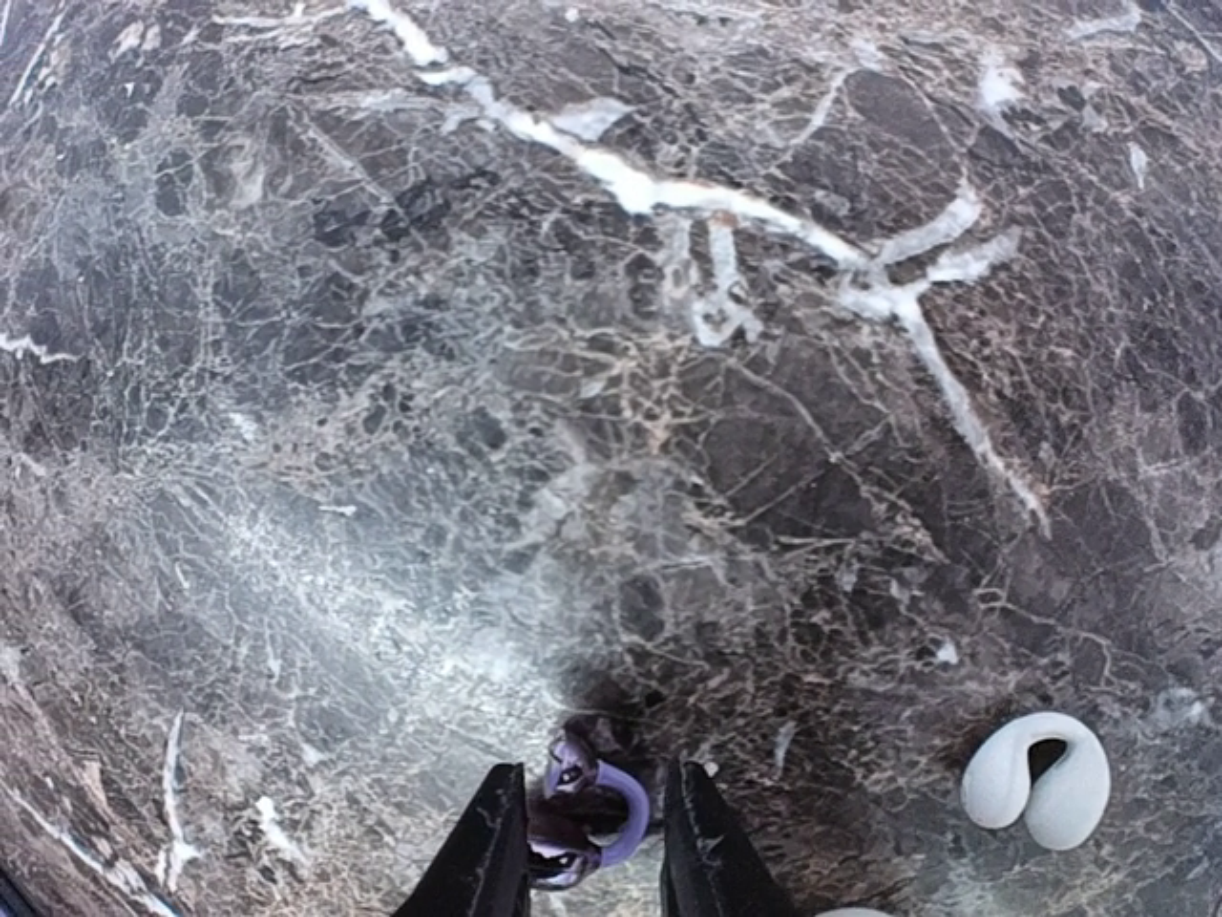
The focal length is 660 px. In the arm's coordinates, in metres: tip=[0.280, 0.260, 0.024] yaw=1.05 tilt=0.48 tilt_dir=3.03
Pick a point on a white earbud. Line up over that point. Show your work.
White earbud: at (1066, 803)
Going straight down, the gripper lands at: (603, 774)
Gap right in the picture ≈ 0.081 m
Gap up in the picture ≈ -0.007 m
Picture right, in the arm's axes = (cos(yaw), sin(yaw)) = (cos(1.05), sin(1.05)) = (0.498, 0.867)
Picture up, in the arm's axes = (-sin(yaw), cos(yaw)) = (-0.867, 0.498)
Move = gap right × picture right + gap up × picture up = 0.081 × (0.498, 0.867) + (-0.007) × (-0.867, 0.498) = (0.046, 0.067) m
Goal = tip + move = (0.280, 0.260) + (0.046, 0.067) = (0.326, 0.327) m
Distance to move = √(0.046² + 0.067²) = 0.081 m
Lined up to begin with (within 0.02 m)? 0.081 ≥ 0.02, so no
